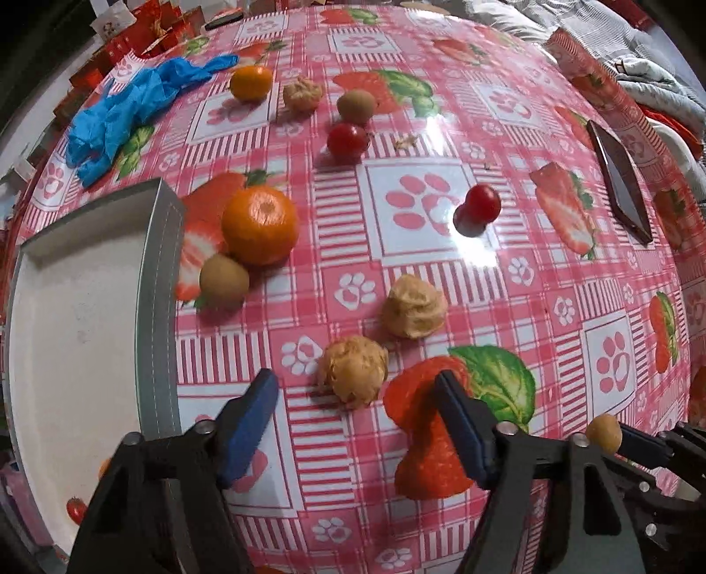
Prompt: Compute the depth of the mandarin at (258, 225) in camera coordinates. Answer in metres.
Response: 0.110 metres

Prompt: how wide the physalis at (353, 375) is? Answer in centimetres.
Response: 2.7 centimetres

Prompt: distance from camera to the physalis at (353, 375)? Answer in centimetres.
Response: 10.3 centimetres

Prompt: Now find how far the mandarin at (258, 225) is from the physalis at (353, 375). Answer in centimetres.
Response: 7.5 centimetres

